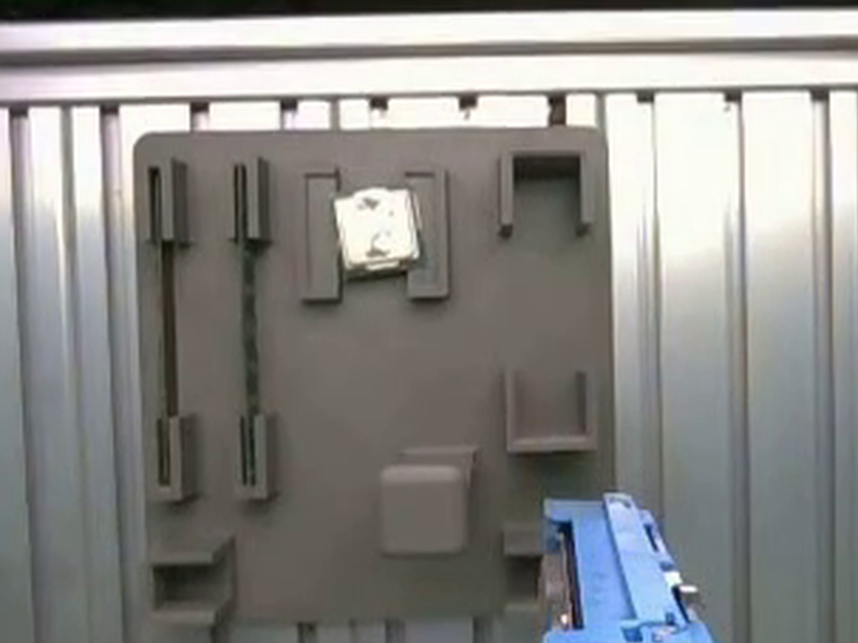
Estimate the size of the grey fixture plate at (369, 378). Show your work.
True size ≈ 21.6 cm
Opposite edges: (370, 132), (381, 622)
Size in the image = sqrt((381 - 370)^2 + (622 - 132)^2) = 490 px
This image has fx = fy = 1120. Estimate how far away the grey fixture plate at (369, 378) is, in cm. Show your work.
Distance = focal length * true size / size in the image = 1120 * 21.6 / 490 = 49.4 cm
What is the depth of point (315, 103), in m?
0.49
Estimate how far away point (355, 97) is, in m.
0.50
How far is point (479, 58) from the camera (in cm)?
50.0
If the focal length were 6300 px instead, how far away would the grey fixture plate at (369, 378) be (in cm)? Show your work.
Distance = focal length * true size / size in the image = 6300 * 21.6 / 490 = 277.7 cm
